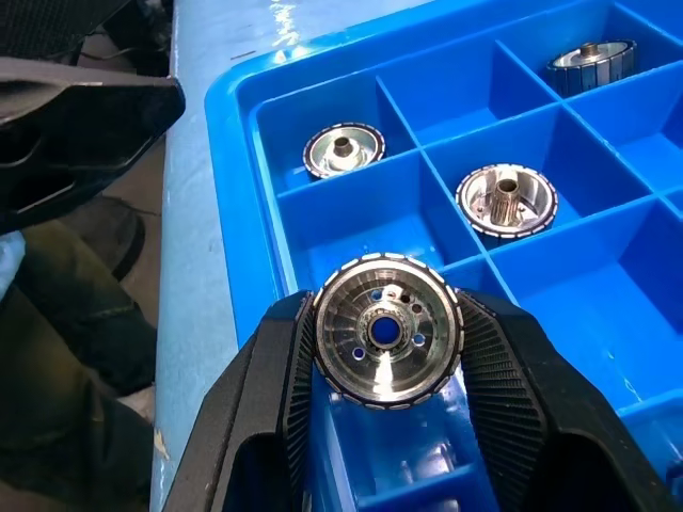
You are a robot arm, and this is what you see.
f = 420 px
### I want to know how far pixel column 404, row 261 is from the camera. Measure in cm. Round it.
10 centimeters

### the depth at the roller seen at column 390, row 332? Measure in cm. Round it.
10 centimeters

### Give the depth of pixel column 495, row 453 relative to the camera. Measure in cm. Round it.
8 centimeters

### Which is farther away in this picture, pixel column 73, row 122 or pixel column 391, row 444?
pixel column 391, row 444

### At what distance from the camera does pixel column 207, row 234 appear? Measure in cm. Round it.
20 centimeters

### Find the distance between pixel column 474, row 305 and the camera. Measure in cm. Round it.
9 centimeters

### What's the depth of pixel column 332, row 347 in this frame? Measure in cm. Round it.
10 centimeters

